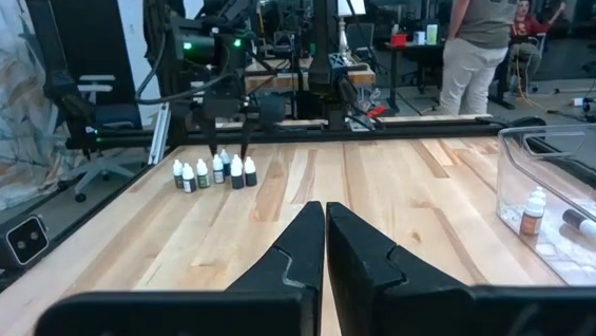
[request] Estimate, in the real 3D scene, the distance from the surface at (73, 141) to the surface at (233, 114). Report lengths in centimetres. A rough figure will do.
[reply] 54 centimetres
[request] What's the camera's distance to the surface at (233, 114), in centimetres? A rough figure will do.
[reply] 51 centimetres
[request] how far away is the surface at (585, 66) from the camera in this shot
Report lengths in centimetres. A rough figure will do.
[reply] 415 centimetres
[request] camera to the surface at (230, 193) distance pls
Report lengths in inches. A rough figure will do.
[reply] 21 inches
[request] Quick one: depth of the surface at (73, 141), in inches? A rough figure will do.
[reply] 32 inches
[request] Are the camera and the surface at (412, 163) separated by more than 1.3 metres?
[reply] no
